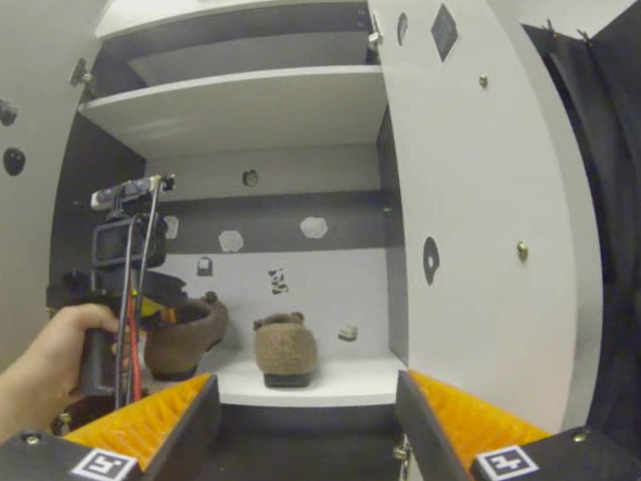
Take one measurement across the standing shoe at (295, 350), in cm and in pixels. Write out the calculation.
Real span ~ 7.7 cm
Opposite edges: (254, 350), (318, 350)
Apparent span = 318 - 254 = 64 px
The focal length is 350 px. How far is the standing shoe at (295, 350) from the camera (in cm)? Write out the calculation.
Depth = focal length * real span / apparent span = 350 * 7.7 / 64 = 42.1 cm
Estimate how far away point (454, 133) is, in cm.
20.4
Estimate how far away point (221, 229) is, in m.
0.663
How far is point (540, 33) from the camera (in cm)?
75.5
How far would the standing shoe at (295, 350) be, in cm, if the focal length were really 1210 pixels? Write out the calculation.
Depth = focal length * real span / apparent span = 1210 * 7.7 / 64 = 145.6 cm
